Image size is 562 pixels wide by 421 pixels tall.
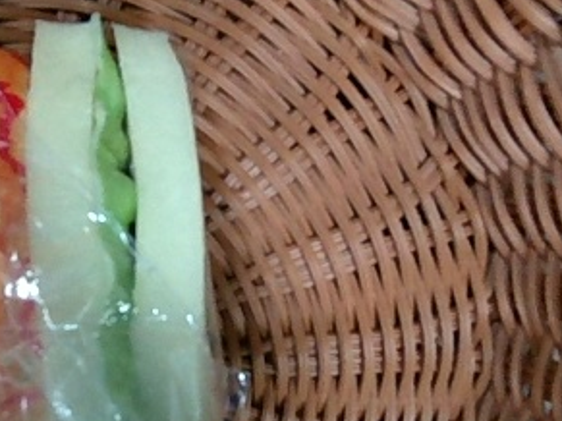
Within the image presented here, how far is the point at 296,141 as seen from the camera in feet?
0.565

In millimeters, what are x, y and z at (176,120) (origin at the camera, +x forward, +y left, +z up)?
(140, 20, 17)

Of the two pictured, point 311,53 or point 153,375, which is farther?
point 311,53

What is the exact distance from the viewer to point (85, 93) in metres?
0.134

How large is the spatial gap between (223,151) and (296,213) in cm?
2.2

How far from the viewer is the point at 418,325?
0.598ft

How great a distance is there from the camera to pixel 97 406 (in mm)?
117

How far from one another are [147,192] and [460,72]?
0.071 metres

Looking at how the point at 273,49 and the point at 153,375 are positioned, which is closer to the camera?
the point at 153,375

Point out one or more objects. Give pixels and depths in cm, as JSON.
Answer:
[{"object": "sandwich", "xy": [62, 348], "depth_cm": 11.8}, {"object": "basket", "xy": [497, 215], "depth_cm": 17.2}]

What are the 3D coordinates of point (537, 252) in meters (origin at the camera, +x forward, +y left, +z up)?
(0.168, -0.055, -0.009)

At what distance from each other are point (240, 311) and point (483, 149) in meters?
0.067

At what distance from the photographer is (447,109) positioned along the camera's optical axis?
167mm

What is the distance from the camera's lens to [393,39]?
164 millimetres

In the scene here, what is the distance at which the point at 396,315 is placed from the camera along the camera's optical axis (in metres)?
0.182

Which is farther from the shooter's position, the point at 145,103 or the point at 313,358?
the point at 313,358

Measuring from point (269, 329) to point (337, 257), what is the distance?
0.024m

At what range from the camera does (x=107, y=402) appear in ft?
0.388
